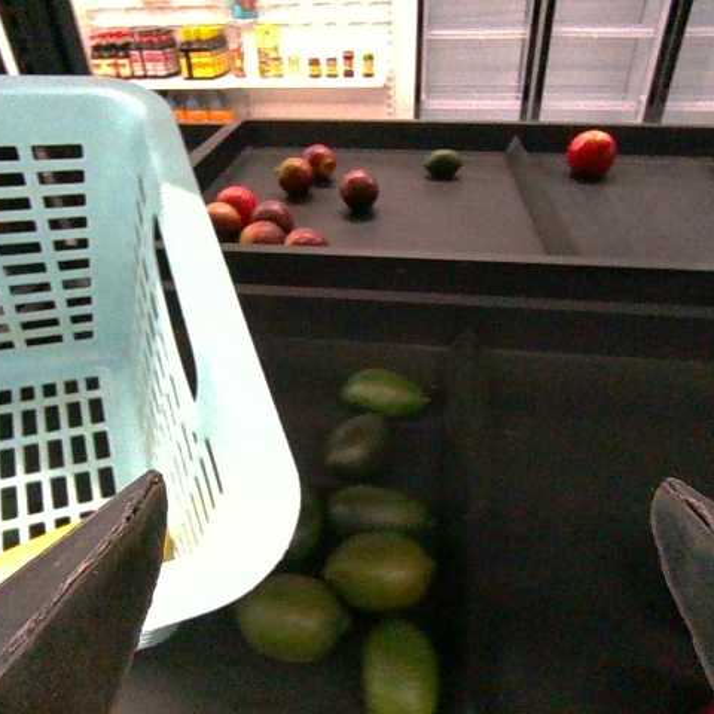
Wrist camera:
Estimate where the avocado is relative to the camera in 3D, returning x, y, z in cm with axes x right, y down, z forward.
1.4, 16.1, 46.4

